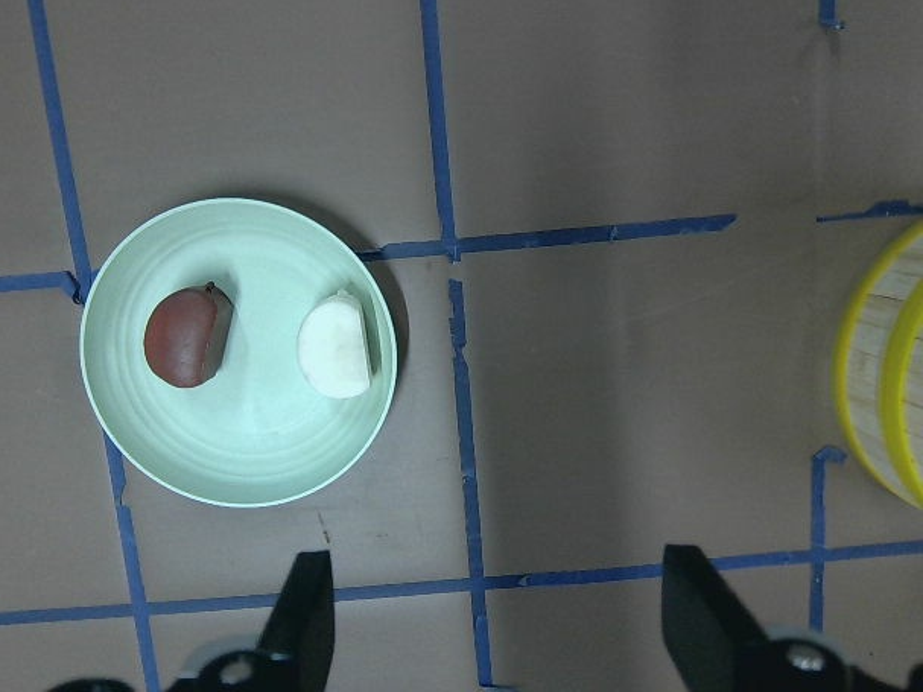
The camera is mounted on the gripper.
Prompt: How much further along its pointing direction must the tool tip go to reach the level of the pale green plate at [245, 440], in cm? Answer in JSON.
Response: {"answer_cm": 31.0}

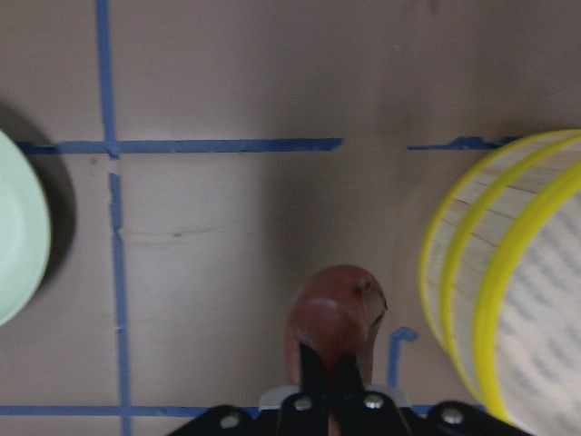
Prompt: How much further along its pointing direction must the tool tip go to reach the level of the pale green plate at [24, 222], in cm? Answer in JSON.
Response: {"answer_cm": 16.0}

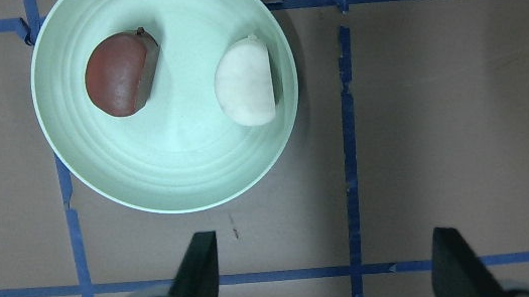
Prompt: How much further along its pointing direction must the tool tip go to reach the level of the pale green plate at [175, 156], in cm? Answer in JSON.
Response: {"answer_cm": 22.2}

